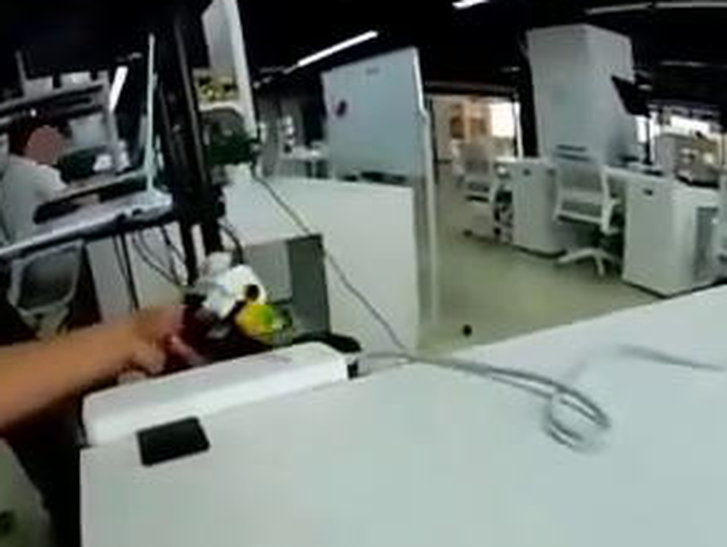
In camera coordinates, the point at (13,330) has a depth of 95 centimeters.
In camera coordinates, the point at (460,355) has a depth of 47 centimeters.
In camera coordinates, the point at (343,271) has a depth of 191 centimeters.
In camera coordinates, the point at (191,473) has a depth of 30 centimeters.
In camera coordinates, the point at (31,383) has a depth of 40 centimeters.
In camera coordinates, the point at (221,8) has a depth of 300 centimeters.
